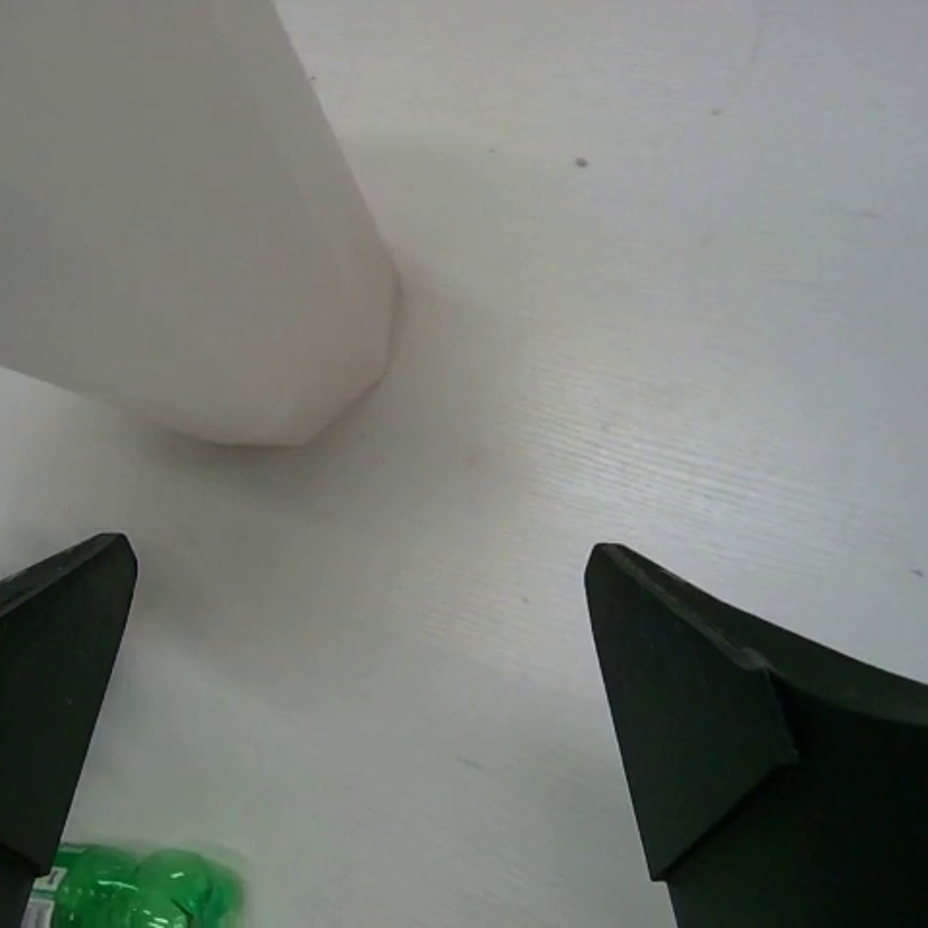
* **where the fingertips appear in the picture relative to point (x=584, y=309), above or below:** below
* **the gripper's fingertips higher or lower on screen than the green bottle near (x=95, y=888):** higher
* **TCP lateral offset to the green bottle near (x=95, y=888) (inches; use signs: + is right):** -5.3
